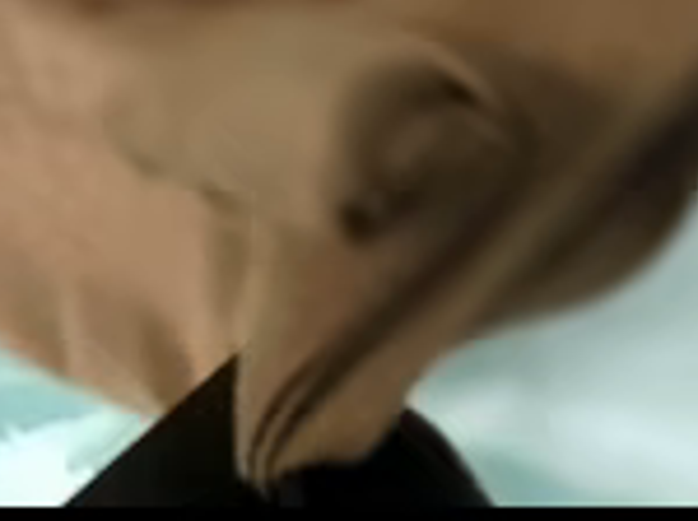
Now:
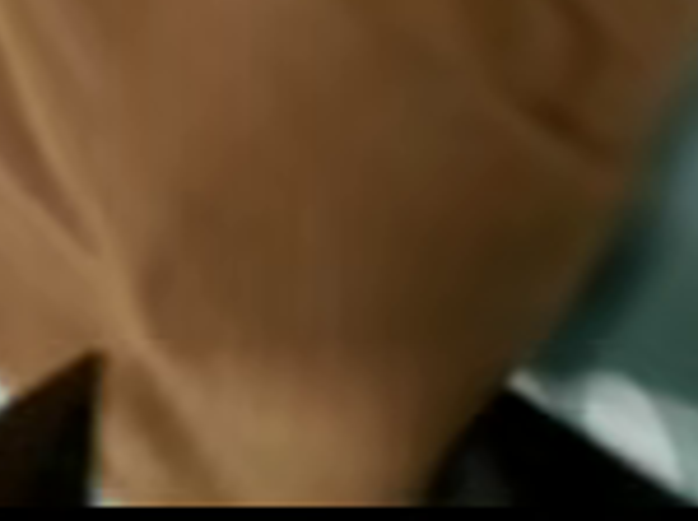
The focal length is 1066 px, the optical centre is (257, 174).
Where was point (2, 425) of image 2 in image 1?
on the gripper
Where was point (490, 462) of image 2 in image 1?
on the gripper
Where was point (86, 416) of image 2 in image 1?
on the gripper
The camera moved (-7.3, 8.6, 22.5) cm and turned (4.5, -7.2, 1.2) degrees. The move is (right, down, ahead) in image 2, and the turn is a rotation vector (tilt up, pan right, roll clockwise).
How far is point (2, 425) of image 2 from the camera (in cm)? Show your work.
Match in image 1: it moves with the camera, so can't triangulate
Depth: about 15.6 cm
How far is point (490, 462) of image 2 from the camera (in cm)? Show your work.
Match in image 1: it moves with the camera, so can't triangulate
Depth: about 15.8 cm
